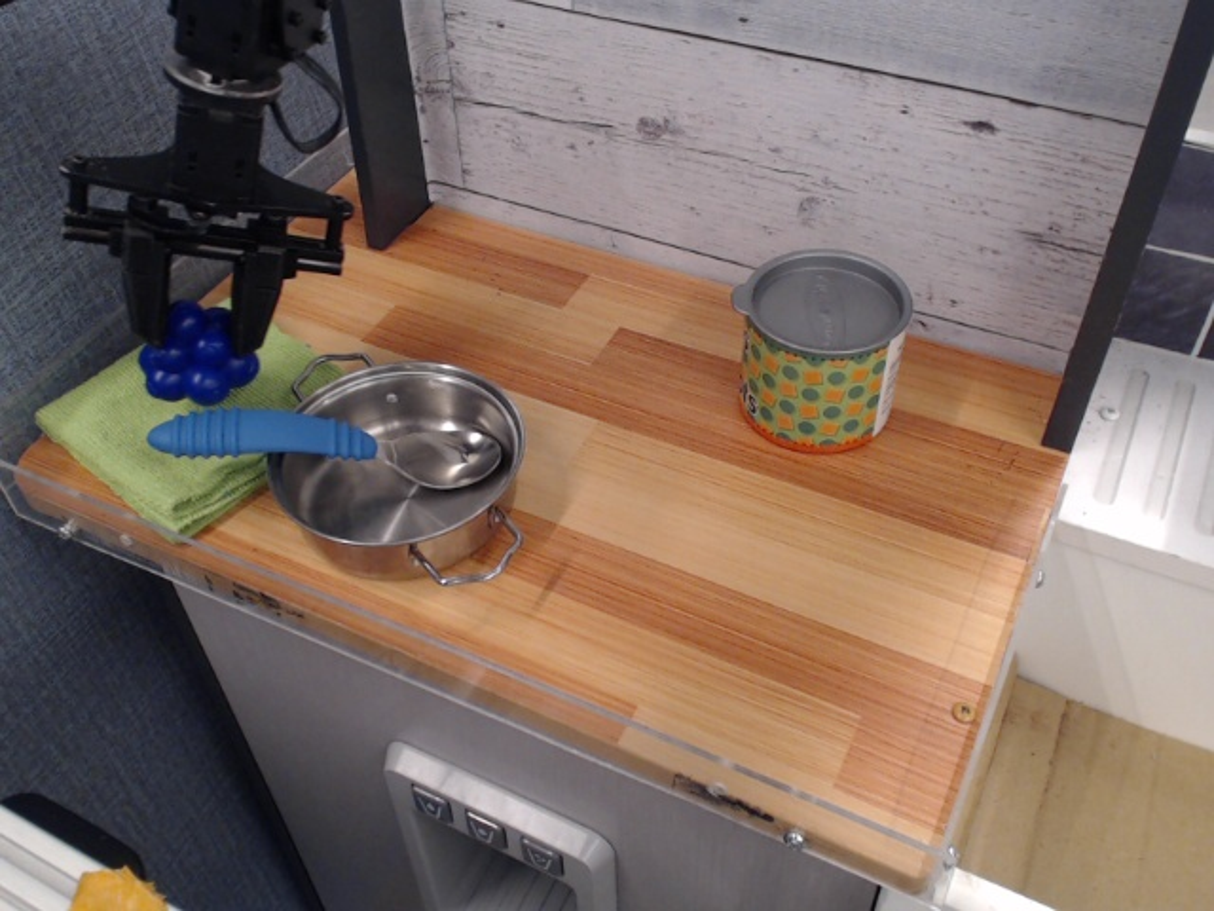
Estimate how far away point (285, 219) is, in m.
0.445
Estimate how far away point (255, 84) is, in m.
0.396
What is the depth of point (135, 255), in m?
0.421
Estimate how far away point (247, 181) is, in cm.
41.7
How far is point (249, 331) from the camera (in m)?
0.453
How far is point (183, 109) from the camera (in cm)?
39.6
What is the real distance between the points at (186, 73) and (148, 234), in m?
0.062
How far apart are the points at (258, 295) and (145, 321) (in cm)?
4.4
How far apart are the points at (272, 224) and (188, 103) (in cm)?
5.7
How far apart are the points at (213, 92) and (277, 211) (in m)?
0.054
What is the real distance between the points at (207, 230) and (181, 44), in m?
0.072
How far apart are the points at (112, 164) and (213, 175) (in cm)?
3.9
